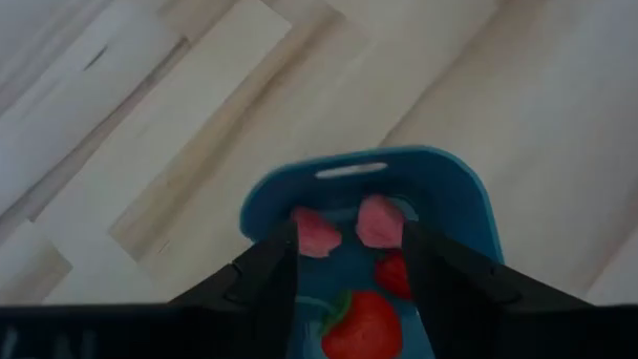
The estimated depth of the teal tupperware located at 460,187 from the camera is 15 centimeters.
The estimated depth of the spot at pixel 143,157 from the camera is 21 centimeters.
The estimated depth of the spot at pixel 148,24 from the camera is 23 centimeters.
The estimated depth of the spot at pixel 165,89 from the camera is 22 centimeters.
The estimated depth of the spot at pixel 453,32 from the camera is 21 centimeters.
